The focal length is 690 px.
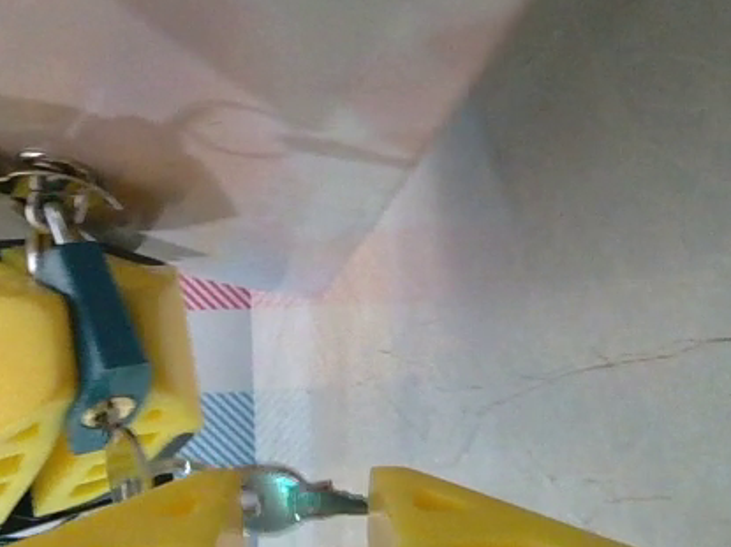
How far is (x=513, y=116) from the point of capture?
0.19 m

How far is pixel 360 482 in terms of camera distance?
1.120 feet

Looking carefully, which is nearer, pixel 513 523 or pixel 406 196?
pixel 513 523

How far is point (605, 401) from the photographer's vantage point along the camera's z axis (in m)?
0.16

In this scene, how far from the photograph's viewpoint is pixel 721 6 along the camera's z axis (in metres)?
0.13

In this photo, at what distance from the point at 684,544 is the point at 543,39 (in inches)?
4.70

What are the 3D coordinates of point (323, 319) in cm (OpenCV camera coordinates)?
(-2.5, 2.6, 40.2)

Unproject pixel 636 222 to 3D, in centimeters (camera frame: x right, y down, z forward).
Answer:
(5.6, -1.1, 15.0)

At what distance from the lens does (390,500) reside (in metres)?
0.08

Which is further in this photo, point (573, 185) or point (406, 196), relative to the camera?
point (406, 196)

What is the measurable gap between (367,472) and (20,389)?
254 millimetres

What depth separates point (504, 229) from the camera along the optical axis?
0.663 ft

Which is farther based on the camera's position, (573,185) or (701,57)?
(573,185)

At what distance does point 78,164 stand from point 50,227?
0.01 m

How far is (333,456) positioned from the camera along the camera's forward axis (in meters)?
0.39

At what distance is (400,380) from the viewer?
28.4 centimetres

